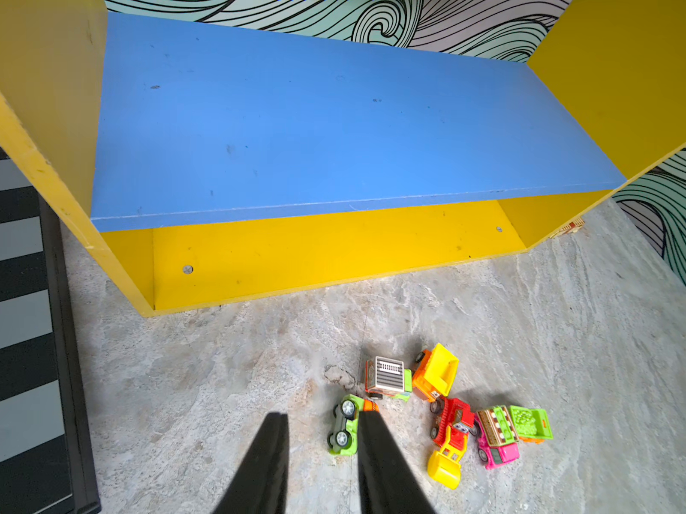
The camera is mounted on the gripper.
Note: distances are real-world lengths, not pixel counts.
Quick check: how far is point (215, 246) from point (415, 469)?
28.5 centimeters
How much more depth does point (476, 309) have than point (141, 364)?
13.5 centimeters
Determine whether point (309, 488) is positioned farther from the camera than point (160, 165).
yes
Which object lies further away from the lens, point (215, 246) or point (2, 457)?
point (215, 246)
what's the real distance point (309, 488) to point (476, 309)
26.8 centimeters
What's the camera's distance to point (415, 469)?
27.0 centimeters
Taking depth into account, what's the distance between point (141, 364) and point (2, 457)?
9.0 centimeters
